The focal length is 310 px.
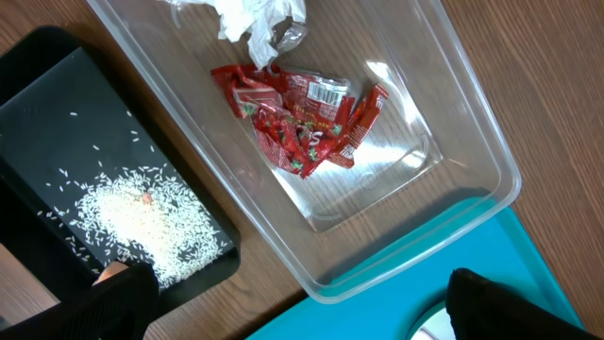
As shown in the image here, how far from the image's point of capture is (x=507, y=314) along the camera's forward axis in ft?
0.227

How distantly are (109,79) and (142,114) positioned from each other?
0.043 meters

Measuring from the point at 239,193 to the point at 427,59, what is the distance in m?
0.218

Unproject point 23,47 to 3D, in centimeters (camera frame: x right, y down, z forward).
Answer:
(-22.8, -10.0, 24.8)

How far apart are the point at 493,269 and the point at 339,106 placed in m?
0.263

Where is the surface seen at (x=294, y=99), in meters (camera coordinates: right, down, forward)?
(-0.007, -0.066, 0.287)

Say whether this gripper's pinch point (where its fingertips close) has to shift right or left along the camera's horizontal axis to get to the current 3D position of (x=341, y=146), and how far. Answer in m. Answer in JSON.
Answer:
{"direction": "right", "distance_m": 0.037}

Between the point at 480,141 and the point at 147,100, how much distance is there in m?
0.302

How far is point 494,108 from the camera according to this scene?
1.010 feet

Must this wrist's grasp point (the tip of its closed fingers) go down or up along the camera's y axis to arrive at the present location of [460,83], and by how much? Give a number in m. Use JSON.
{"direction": "up", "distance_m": 0.096}

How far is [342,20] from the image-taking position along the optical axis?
0.284m

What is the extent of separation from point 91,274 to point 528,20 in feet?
1.718

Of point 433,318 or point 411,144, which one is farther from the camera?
point 433,318

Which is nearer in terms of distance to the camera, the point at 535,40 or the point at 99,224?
the point at 535,40

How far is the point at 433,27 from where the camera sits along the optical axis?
0.211 meters

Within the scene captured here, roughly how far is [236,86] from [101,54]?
0.144 m

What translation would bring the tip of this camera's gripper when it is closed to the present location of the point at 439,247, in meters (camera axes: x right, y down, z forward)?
(0.107, 0.026, 0.143)

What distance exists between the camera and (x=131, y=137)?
1.000 feet

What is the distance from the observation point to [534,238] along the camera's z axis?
1.134 feet

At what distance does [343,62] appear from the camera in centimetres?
29.4

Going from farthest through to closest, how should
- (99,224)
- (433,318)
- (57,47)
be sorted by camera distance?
(433,318) → (99,224) → (57,47)

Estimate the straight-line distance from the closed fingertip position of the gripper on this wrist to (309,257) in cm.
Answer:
25.9

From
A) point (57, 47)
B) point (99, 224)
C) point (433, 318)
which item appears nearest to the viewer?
point (57, 47)

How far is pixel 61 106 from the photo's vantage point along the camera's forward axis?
29.6 centimetres

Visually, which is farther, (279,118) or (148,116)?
(148,116)

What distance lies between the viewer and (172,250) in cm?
33.6

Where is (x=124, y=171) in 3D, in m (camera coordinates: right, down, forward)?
(-0.183, 0.001, 0.313)
